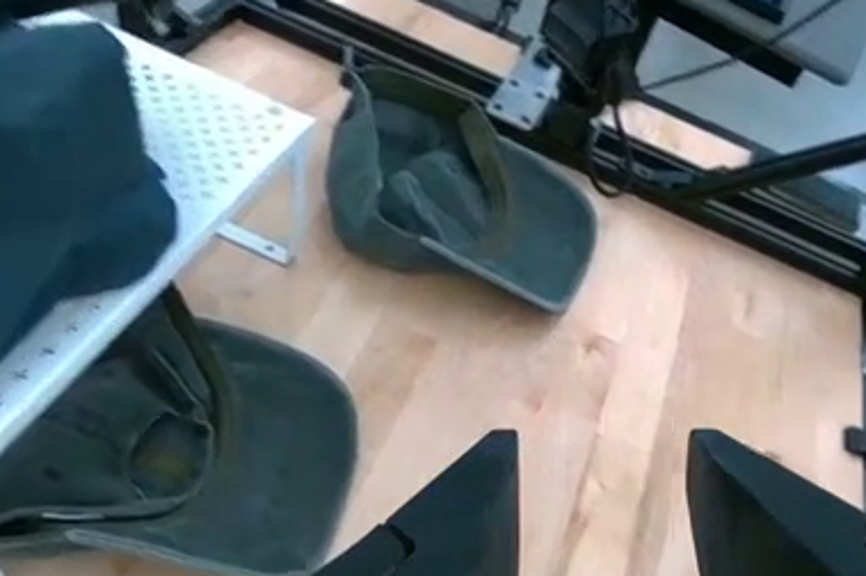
What's the minimum gripper opening that fits around the hat at (446, 202), in mm?
=> 241 millimetres.
Please determine how far apart the fabric at (138, 481) and the hat at (446, 202) are. [mm]
=> 339 millimetres.
What's the depth to the fabric at (138, 481), in mm?
=> 440 millimetres.
